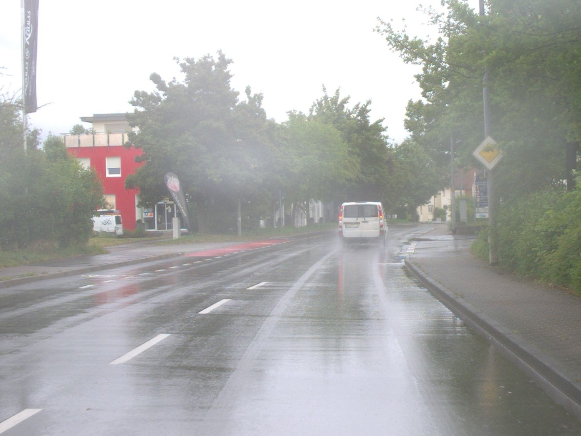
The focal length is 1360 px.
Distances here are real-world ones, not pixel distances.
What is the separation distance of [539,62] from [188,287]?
4998 cm

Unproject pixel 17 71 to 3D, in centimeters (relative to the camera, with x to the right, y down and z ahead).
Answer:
(-715, -381, 3577)

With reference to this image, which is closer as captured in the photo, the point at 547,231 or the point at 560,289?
the point at 560,289

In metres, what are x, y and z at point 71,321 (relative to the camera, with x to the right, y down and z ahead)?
(-6.15, 2.88, 38.19)

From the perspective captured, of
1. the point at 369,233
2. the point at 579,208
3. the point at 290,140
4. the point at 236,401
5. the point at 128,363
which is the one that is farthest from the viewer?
the point at 290,140

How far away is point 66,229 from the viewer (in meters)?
40.5

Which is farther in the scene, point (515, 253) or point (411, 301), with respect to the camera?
point (411, 301)

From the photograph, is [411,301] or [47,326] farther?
[47,326]

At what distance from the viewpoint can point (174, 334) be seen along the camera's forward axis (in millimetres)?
15960

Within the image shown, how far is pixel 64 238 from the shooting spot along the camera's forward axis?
130ft

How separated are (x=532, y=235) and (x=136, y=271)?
999 cm

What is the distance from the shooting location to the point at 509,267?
30087 mm

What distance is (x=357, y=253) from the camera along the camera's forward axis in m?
53.4

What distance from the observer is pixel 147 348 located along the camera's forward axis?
1437cm

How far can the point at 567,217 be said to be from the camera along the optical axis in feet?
79.6

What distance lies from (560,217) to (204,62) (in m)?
46.3

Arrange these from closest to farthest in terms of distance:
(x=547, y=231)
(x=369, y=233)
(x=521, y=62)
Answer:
(x=521, y=62)
(x=547, y=231)
(x=369, y=233)

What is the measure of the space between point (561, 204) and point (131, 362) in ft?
49.3

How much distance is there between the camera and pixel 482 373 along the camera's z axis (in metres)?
30.7

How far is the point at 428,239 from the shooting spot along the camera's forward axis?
31.0 m

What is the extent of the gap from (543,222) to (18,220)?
1644 centimetres

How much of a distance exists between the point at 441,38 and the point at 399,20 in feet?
3.79

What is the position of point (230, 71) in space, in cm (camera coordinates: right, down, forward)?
(-298, -724, 6767)
